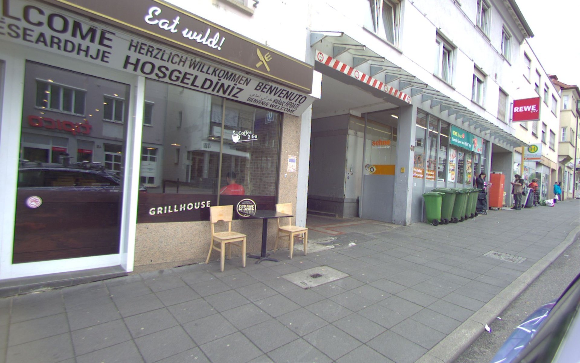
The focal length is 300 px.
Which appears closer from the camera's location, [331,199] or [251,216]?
[251,216]

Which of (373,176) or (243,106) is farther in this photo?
(373,176)

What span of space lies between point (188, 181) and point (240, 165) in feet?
8.85

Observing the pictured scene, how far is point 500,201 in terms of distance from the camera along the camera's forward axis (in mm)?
13425

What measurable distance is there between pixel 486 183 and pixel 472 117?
10.1ft

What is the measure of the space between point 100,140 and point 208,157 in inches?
302

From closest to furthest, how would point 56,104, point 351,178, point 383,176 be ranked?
point 56,104 → point 383,176 → point 351,178

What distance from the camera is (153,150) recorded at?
10.6 metres

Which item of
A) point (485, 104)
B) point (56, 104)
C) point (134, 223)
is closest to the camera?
point (134, 223)

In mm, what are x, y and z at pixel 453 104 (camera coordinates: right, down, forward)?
(5344, -2272, 9595)

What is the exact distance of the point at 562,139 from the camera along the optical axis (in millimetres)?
26397

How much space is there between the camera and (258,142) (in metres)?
6.06

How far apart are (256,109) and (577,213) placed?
15.5m

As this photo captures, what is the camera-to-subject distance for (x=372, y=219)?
361 inches

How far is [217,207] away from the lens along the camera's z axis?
453 cm

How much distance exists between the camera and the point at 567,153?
26322mm

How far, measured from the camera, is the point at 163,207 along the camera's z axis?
4.14 metres

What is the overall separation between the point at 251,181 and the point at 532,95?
20.3 metres

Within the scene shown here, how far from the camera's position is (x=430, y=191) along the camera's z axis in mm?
9058

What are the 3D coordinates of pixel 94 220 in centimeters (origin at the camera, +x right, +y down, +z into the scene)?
(-244, 52, 383)

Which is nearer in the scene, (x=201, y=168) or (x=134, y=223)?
(x=134, y=223)

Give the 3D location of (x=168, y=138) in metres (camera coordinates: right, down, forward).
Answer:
(-3.75, -1.19, 9.56)

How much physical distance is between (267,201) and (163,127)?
551 cm
